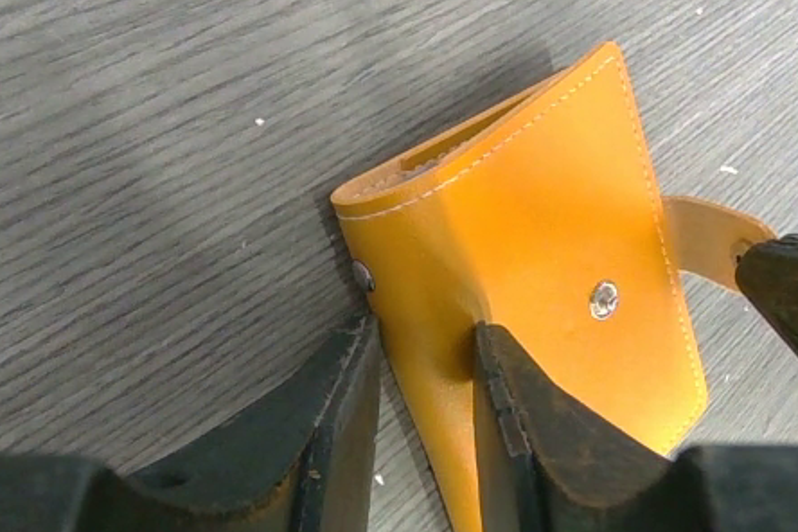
- tool tip to the small rivet at x=604, y=293: 0.047 m.
